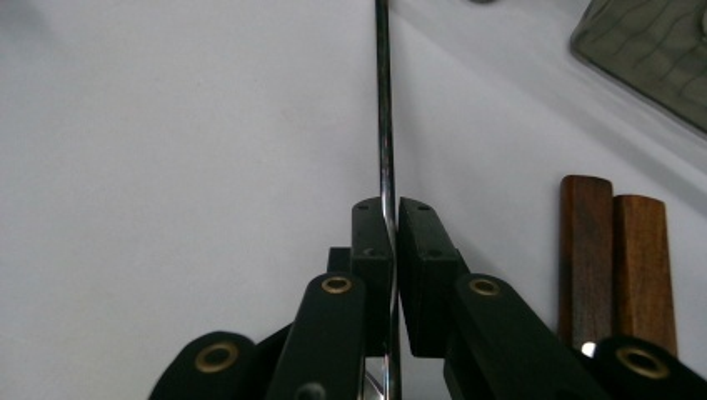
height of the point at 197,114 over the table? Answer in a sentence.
Measured up from the table, the point at 197,114 is at 0.0 cm.
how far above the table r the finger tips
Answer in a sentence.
The tool tip's height over the table is 2.0 cm.
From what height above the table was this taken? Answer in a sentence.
The camera is 12.6 cm above the table.
